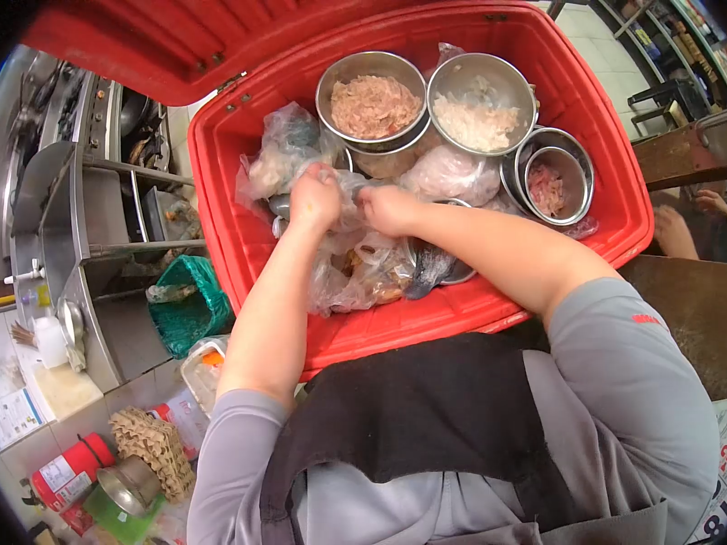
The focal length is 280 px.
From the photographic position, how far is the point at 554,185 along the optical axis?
0.393 metres

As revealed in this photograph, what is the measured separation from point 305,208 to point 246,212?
132 mm

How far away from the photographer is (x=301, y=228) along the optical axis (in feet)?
1.128

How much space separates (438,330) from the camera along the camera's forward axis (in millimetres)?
335

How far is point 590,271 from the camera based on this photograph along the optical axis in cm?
19.3

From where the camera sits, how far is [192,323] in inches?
42.54

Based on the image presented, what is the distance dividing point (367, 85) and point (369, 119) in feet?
0.210

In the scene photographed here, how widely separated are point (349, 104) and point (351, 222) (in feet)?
0.663

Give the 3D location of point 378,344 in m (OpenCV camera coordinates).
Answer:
(0.019, 0.092, 0.347)

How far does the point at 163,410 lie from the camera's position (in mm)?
741

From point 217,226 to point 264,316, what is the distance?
0.163m

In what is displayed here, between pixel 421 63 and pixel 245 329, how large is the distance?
50.1cm

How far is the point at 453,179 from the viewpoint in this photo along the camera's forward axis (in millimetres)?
424

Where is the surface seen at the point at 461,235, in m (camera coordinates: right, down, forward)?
(0.119, -0.045, 0.324)

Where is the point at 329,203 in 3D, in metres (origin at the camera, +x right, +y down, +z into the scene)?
(-0.046, -0.094, 0.372)

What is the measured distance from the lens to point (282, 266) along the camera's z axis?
0.327 m

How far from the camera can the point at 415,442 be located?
0.160 m
